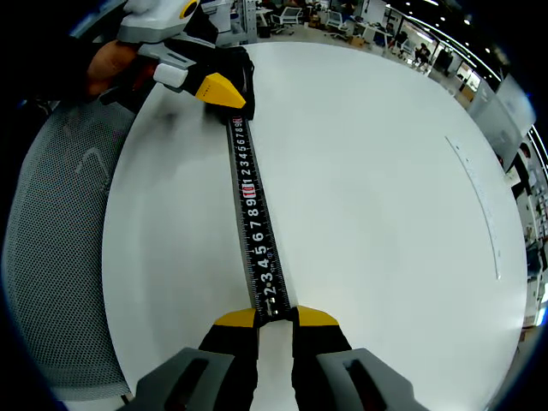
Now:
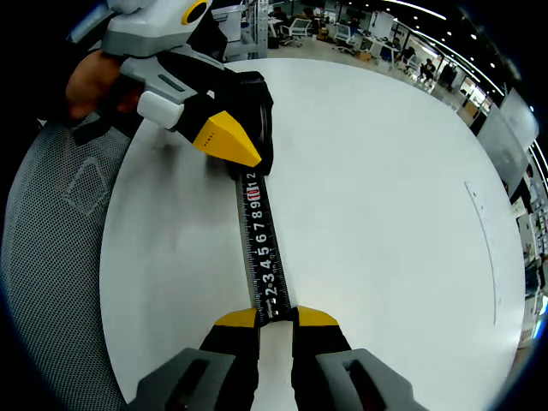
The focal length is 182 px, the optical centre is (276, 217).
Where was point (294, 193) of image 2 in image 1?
[276, 128]
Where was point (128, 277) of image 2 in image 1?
[132, 208]
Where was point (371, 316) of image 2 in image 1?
[354, 224]
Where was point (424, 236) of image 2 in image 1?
[401, 165]
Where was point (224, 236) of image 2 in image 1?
[218, 159]
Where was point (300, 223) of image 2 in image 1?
[281, 146]
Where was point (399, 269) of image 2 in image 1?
[377, 186]
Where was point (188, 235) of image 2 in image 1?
[188, 163]
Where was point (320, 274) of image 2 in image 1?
[299, 182]
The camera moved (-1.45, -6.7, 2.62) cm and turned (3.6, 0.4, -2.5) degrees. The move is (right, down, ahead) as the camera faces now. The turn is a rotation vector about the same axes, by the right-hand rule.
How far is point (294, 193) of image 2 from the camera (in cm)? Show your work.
In image 1: (276, 128)
Lens distortion: too large to triangulate
Depth by eye ≈ 16.6 cm
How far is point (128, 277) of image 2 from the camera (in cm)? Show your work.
In image 1: (132, 208)
Lens distortion: too large to triangulate
Depth by eye ≈ 12.7 cm
